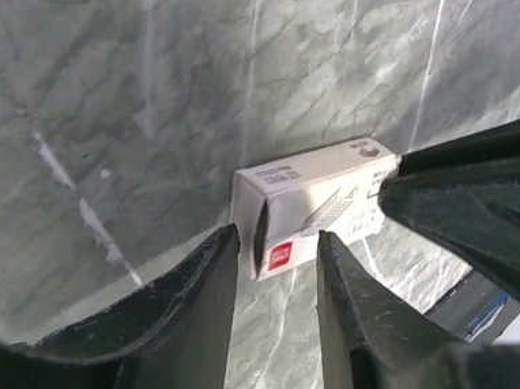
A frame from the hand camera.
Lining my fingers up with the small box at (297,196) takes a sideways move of 0.2 inches to the right.
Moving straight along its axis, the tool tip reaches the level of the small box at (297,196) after 0.4 inches.
